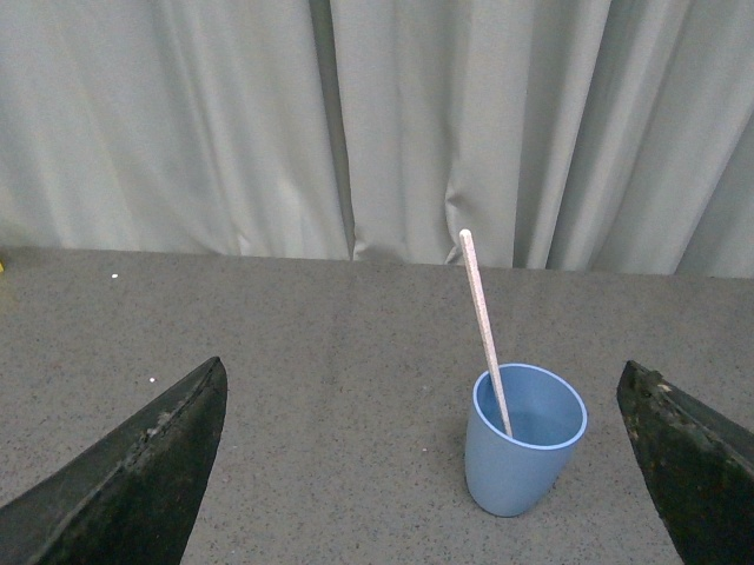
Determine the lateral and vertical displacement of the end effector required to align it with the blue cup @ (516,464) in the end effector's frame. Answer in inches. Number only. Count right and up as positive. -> (3.4, -7.7)
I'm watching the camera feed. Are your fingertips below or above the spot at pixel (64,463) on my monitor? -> above
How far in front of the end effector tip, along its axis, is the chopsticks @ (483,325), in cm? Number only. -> 18.1
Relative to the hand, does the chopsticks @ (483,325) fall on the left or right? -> right
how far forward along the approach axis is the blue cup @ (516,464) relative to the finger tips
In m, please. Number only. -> 0.138
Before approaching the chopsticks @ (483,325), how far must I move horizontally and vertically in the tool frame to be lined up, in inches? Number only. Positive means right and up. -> (2.4, -4.4)
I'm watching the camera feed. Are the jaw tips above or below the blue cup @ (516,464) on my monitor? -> above
